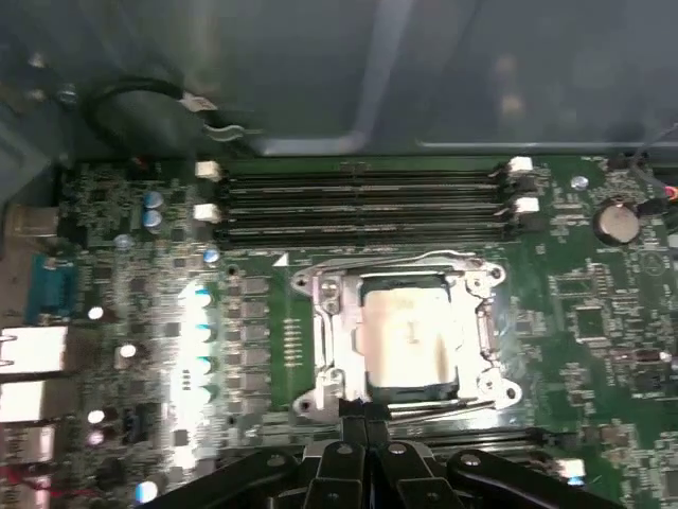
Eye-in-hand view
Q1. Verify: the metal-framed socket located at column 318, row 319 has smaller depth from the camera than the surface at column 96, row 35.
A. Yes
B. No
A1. B

